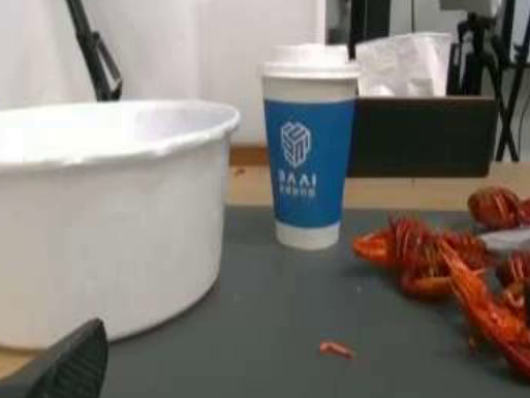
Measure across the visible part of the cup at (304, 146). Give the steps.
True size ~ 6.7 cm
Endpoints: (268, 149), (349, 144)
Size in pixels = sqrt((349 - 268)**2 + (149 - 144)**2) = 81 px
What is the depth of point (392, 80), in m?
0.679
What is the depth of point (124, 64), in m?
0.765
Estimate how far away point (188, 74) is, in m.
0.758
